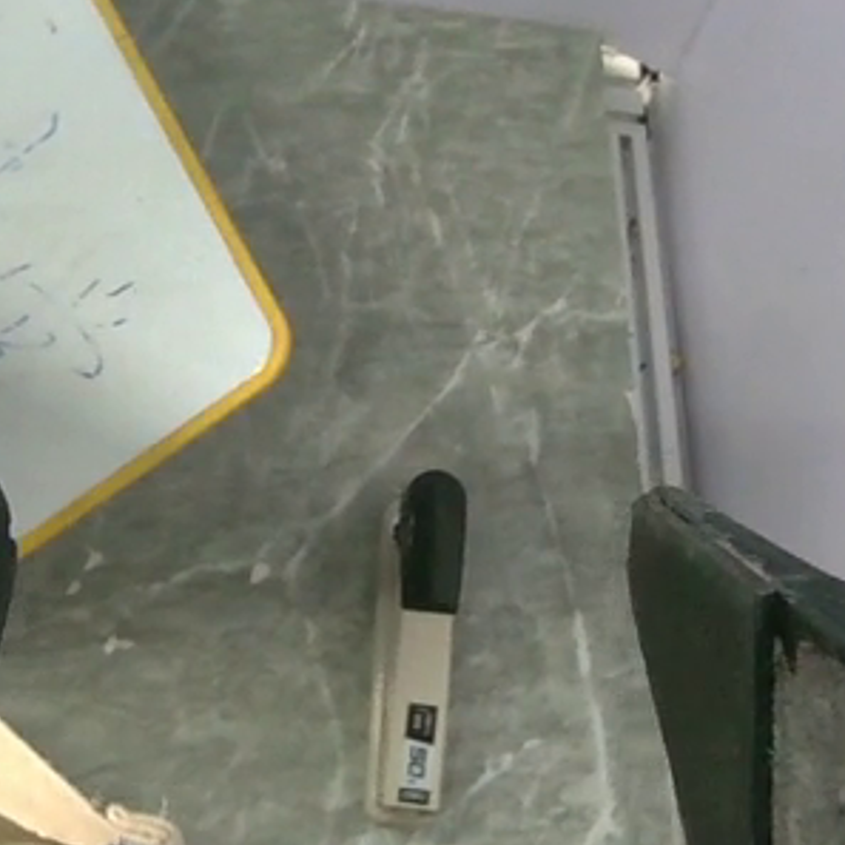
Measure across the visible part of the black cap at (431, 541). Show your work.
Real size ≈ 6.2 cm
Edge pixels: (431, 470), (431, 610)
Size in the image = 610 − 470 = 140 px
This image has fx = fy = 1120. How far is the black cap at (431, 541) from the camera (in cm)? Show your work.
Distance = focal length × real size ÷ size in the image = 1120 × 6.2 ÷ 140 = 49.6 cm
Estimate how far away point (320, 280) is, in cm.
61.3
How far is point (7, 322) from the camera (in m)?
0.482
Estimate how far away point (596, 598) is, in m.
0.550
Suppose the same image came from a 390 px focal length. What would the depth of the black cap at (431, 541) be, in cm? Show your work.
Distance = focal length × real size ÷ size in the image = 390 × 6.2 ÷ 140 = 17.3 cm
